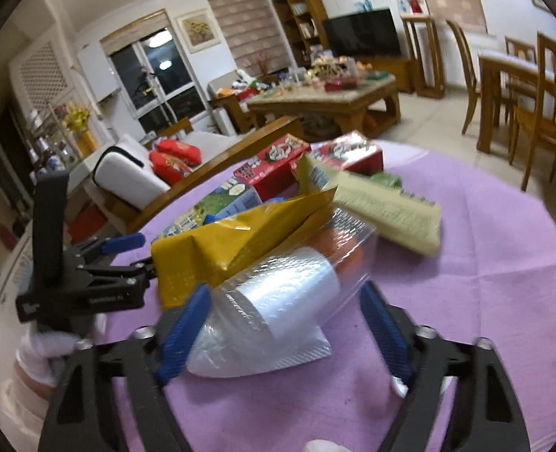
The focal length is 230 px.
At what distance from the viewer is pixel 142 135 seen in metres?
2.73

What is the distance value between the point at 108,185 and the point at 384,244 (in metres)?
0.89

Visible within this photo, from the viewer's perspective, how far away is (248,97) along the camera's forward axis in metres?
2.72

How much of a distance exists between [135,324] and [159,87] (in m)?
3.53

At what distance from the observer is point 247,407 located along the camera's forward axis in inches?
4.63

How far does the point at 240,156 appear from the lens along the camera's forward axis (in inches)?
32.82

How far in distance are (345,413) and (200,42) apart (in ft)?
12.98

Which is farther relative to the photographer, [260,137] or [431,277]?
[260,137]

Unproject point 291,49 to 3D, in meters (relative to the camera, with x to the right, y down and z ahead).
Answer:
(0.230, -3.232, 3.326)

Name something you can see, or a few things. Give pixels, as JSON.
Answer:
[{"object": "shiny clear plastic wrapper", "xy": [281, 296]}]

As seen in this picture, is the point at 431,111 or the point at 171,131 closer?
the point at 431,111

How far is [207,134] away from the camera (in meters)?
2.06

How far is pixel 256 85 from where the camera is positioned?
2.82 metres

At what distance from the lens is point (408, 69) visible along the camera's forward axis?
6.833 feet

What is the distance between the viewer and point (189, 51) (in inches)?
99.03

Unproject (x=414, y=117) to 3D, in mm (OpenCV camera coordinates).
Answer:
(1327, -1065, 1793)

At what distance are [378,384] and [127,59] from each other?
3.86 m
